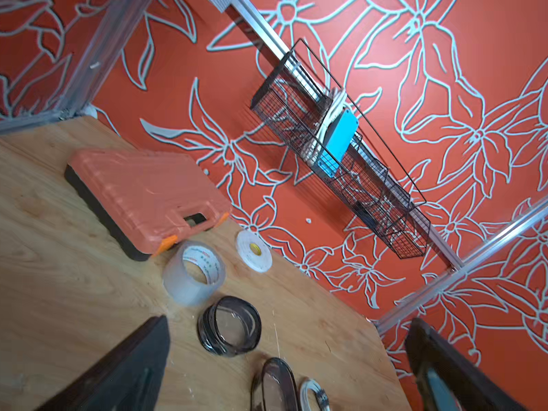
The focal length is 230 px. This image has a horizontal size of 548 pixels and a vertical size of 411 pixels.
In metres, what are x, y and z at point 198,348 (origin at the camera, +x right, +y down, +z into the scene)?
(-0.109, 0.196, 0.351)

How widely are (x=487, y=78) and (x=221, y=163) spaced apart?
2.312 ft

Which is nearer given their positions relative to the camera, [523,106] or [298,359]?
[298,359]

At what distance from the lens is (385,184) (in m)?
0.638

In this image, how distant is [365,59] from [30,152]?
635mm

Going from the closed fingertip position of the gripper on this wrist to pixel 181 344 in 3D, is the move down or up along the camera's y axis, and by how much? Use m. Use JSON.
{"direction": "down", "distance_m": 0.134}

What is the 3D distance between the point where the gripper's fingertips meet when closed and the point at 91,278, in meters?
0.328

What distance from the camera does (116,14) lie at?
443 millimetres

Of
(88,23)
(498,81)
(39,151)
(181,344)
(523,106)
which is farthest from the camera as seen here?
(523,106)

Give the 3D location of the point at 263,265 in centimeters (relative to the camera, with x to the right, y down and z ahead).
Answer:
(-2.5, 14.3, 59.9)

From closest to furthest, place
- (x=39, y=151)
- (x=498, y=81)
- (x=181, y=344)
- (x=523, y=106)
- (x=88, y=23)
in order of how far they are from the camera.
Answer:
1. (x=181, y=344)
2. (x=39, y=151)
3. (x=88, y=23)
4. (x=498, y=81)
5. (x=523, y=106)

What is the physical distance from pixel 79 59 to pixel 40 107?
111 mm

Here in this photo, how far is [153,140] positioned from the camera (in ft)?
1.856

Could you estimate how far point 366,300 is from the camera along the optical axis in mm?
893

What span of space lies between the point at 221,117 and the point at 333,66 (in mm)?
278

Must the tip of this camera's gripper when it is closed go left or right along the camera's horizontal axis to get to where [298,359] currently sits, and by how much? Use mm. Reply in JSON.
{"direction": "right", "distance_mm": 44}

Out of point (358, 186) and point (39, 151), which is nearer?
point (39, 151)

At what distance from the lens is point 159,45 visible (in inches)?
18.96

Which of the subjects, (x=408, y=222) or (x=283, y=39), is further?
(x=408, y=222)

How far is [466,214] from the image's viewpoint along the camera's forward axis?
73.3 cm

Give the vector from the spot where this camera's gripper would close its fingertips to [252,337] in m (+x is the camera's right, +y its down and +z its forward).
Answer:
(-0.042, 0.165, 0.309)

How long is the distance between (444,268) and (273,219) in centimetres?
70.2

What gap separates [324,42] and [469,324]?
0.934 metres

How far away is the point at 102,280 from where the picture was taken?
1.058 feet

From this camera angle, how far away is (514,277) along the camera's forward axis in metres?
0.715

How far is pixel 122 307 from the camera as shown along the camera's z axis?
12.50 inches

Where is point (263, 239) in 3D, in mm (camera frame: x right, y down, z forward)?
(-31, 96, 717)
